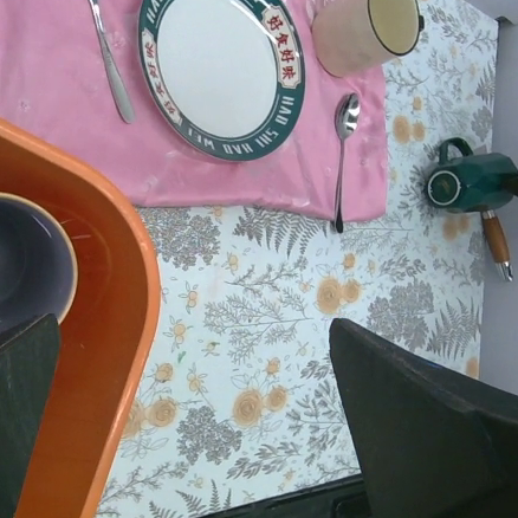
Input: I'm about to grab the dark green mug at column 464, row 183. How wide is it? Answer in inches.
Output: 4.5 in
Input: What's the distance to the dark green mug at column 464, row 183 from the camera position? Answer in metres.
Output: 0.610 m
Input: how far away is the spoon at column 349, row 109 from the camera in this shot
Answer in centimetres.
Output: 55.4 cm
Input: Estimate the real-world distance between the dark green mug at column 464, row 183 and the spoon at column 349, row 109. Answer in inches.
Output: 7.7 in
